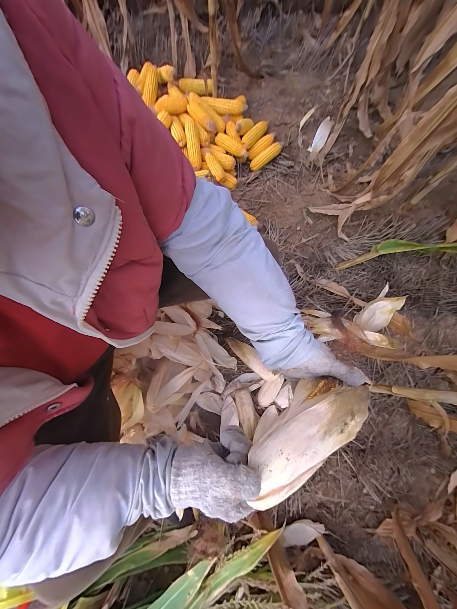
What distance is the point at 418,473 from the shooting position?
750 mm

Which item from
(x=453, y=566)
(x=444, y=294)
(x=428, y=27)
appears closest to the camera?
(x=453, y=566)

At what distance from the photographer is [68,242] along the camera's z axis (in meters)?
0.138

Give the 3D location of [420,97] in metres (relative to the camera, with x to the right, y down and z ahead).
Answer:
(0.571, -0.616, 0.648)

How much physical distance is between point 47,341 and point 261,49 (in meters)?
2.019

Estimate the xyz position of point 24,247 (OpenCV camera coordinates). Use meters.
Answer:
(-0.120, -0.033, 0.128)

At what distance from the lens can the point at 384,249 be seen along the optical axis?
0.849m

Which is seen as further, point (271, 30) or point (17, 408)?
point (271, 30)

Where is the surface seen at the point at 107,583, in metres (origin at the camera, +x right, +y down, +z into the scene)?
(-0.313, 0.721, 0.562)

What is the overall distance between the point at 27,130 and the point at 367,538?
1.143 meters

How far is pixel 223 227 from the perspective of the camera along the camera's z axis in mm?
294

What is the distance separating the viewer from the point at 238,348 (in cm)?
74.8

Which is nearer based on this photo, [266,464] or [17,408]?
[17,408]

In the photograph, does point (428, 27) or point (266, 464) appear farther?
point (428, 27)

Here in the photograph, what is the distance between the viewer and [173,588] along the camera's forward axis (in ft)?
1.521

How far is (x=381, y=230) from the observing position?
3.032 ft

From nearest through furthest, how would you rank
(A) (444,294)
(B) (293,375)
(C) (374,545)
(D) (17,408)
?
1. (D) (17,408)
2. (B) (293,375)
3. (C) (374,545)
4. (A) (444,294)

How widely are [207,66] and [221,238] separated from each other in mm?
1263

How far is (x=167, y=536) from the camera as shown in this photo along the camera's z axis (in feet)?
2.106

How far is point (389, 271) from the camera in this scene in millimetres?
885

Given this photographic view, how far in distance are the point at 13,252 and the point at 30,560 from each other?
0.317 metres

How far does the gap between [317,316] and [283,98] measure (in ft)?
3.987

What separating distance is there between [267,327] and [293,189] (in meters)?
0.865
